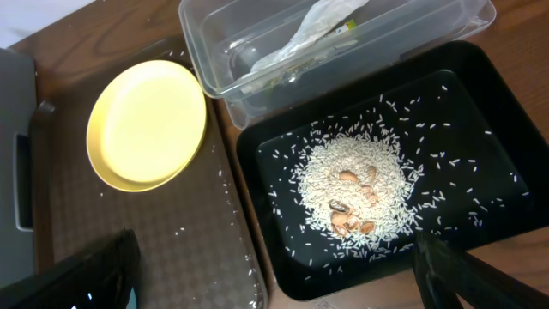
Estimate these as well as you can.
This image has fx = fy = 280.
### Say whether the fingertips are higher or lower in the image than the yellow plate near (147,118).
Lower

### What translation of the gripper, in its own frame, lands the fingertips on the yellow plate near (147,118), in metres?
0.177 metres to the left, 0.047 metres down, 0.302 metres forward

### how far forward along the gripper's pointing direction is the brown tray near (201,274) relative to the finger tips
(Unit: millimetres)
Around 165 millimetres

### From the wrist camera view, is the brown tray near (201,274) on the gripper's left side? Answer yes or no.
Yes

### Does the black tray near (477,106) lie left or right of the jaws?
Right

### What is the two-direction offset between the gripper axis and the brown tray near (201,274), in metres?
0.084 metres to the left, 0.194 metres down

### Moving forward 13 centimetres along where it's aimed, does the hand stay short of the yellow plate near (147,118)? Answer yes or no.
Yes

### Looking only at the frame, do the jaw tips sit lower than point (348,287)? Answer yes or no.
No

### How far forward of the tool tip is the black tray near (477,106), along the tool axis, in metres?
Around 0.217 metres

